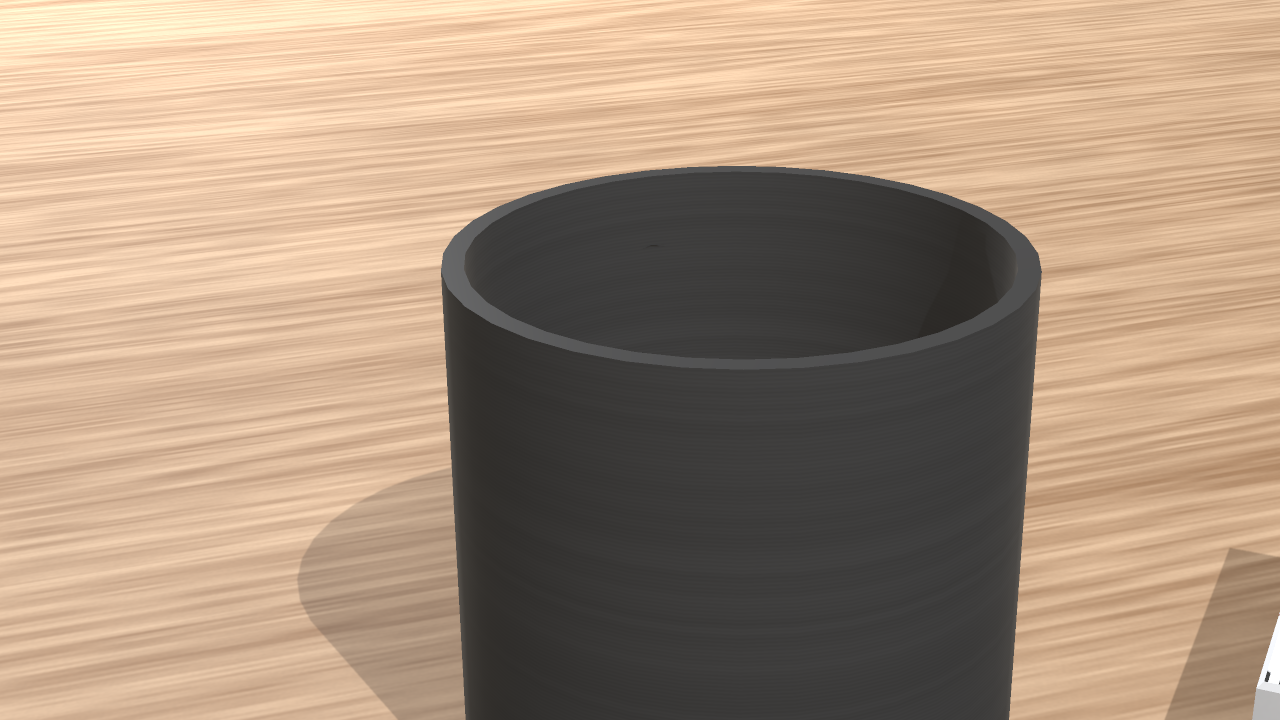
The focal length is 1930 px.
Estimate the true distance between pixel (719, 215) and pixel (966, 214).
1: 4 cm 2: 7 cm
1: 4 cm

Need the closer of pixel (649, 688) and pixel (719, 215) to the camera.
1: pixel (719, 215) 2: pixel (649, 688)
2: pixel (649, 688)

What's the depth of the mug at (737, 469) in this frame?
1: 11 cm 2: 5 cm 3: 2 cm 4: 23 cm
4: 23 cm

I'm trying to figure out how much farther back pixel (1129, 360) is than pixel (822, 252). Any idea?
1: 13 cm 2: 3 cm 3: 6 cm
1: 13 cm

